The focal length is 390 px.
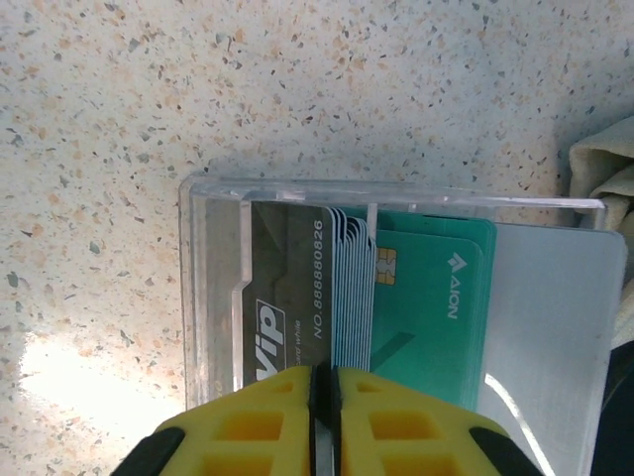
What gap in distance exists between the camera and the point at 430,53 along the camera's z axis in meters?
0.15

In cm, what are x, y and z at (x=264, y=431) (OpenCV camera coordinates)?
(-1.0, 3.5, 7.2)

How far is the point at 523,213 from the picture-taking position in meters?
0.18

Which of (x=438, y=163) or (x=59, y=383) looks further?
(x=438, y=163)

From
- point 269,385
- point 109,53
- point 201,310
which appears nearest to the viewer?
point 269,385

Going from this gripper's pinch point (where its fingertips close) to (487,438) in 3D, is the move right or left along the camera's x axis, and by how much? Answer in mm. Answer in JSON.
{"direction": "right", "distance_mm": 25}

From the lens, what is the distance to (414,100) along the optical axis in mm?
155

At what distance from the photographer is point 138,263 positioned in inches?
5.39

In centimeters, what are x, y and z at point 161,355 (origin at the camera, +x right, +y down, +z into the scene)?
(-5.9, 4.3, 14.5)

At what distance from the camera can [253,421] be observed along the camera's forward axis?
0.236 feet

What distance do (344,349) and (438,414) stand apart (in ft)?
0.08

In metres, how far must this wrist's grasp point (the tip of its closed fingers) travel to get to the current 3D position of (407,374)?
0.03

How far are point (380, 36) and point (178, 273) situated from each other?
0.384 ft

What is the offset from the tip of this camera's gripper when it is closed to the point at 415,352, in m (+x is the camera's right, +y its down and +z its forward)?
(0.026, -0.004, 0.015)

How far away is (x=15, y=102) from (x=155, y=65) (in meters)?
0.04

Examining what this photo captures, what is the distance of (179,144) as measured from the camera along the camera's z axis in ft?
0.44

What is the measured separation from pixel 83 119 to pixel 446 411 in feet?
0.44

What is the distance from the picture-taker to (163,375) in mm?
146

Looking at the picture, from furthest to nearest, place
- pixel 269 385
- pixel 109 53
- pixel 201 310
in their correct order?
pixel 201 310 > pixel 109 53 > pixel 269 385

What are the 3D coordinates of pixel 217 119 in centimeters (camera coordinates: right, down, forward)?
(-3.5, -4.3, 13.6)

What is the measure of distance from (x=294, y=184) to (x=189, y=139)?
0.04 metres

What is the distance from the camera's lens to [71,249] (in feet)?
0.43

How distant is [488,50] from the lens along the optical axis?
161 mm

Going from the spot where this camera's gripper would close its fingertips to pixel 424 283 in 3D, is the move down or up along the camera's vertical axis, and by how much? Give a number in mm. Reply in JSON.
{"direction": "up", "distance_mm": 24}

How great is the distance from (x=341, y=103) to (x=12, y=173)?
0.371ft

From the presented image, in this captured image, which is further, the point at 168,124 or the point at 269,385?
the point at 168,124

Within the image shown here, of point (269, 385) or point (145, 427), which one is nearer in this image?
point (269, 385)
